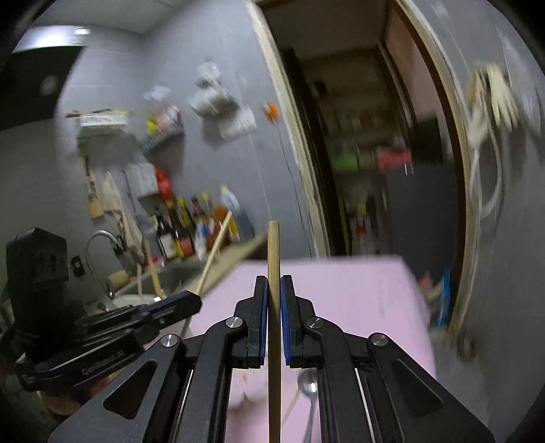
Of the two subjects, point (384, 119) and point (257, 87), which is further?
point (384, 119)

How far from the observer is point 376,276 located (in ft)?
1.320

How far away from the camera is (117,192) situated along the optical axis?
2.428ft

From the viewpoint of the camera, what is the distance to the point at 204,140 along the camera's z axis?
0.885m

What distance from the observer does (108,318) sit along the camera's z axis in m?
0.127

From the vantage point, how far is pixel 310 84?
5.615 ft

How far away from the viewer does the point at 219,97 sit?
0.709m

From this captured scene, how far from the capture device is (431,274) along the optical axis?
992 mm

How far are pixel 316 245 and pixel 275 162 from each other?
0.385 metres

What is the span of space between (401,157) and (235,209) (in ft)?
4.562

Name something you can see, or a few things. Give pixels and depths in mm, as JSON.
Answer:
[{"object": "thicker wooden stick", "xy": [273, 252], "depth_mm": 127}]

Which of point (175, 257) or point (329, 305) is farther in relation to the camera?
point (175, 257)

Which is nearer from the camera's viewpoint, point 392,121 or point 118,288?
point 118,288

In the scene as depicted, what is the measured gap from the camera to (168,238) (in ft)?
2.888

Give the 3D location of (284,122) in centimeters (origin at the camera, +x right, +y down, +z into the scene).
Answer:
(5.7, -41.0, 74.4)

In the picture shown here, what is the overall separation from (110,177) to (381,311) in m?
1.073

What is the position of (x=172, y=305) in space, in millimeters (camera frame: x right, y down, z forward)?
(-75, 60, 141)

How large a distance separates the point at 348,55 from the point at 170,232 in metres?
2.198
